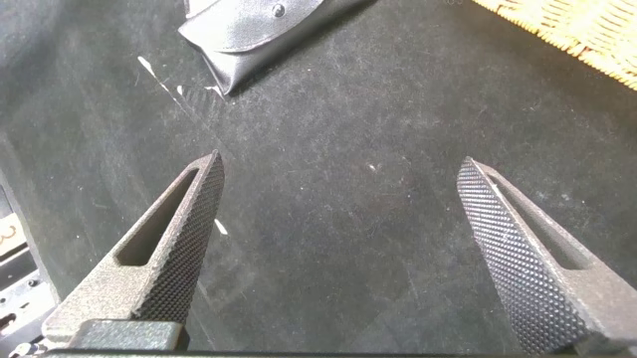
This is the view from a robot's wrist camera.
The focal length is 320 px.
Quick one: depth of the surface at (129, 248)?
9 centimetres
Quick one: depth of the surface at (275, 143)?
27 centimetres
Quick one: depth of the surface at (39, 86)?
40 centimetres
